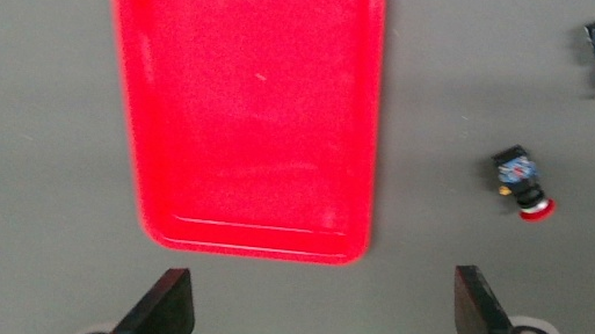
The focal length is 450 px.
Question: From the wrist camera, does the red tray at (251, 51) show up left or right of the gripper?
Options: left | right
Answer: left

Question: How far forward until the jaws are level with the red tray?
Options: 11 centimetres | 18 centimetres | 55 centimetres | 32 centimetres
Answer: 32 centimetres

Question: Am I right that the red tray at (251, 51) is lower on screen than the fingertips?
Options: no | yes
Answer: no

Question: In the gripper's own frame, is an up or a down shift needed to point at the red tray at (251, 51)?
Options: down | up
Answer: up

